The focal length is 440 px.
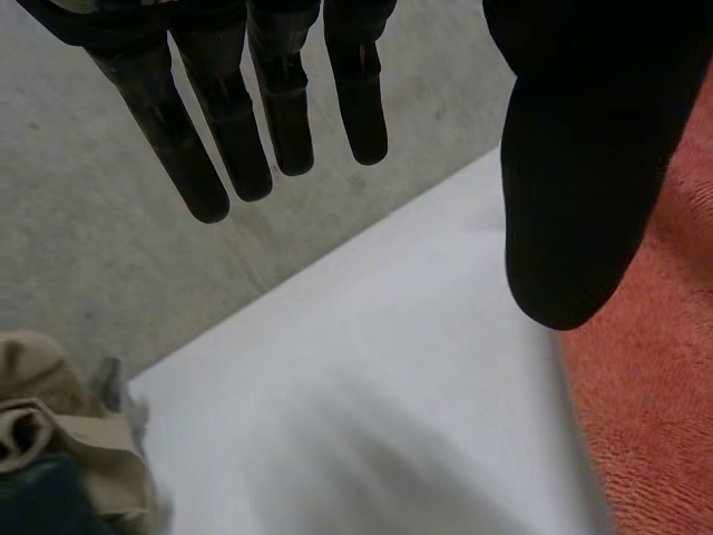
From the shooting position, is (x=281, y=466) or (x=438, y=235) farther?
(x=438, y=235)

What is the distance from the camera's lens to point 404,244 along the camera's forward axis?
1.832 feet

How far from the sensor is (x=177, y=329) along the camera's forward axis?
23.49 inches

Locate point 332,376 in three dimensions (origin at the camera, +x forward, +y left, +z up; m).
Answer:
(0.352, 0.020, -0.084)

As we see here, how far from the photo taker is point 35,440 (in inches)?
9.61

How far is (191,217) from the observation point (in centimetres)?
58.9

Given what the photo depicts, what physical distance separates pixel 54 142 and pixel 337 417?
471 mm

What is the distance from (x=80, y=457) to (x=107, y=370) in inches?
7.47

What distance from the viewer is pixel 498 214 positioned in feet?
1.659

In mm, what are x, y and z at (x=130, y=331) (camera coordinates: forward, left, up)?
(569, 296, -79)

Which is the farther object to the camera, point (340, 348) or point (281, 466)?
point (340, 348)

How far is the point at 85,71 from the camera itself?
515 millimetres

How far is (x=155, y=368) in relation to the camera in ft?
1.872

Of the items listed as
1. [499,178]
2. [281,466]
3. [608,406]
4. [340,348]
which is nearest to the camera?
[608,406]

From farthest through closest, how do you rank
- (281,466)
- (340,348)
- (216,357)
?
(216,357) → (340,348) → (281,466)

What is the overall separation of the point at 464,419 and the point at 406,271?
0.791ft

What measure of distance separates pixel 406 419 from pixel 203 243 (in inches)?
16.91

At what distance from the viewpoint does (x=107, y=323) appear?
21.86 inches

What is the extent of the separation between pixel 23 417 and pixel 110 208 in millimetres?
354

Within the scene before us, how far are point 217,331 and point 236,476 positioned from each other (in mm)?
322

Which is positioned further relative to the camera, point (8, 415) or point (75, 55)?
point (75, 55)

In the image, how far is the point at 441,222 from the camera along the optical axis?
569 mm

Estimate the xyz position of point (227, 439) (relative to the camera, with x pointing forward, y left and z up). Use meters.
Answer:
(0.337, 0.100, -0.130)
